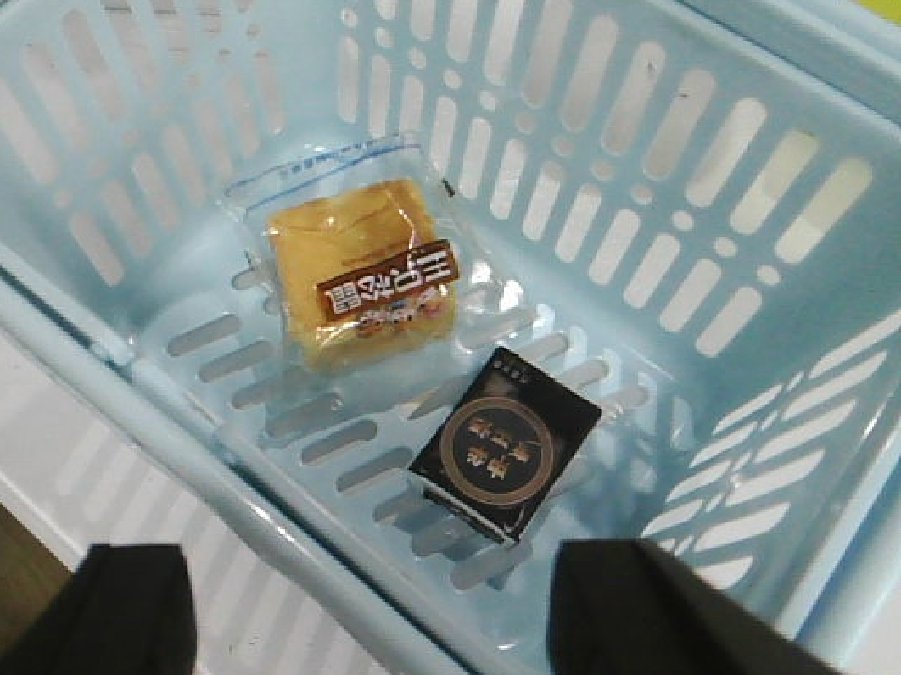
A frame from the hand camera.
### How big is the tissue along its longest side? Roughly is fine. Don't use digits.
Seven centimetres

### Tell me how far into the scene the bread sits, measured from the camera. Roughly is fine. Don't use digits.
Thirty-seven centimetres

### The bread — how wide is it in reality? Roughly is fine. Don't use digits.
Eight centimetres

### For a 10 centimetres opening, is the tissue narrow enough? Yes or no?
Yes

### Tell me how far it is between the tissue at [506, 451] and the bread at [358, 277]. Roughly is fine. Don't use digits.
Ten centimetres

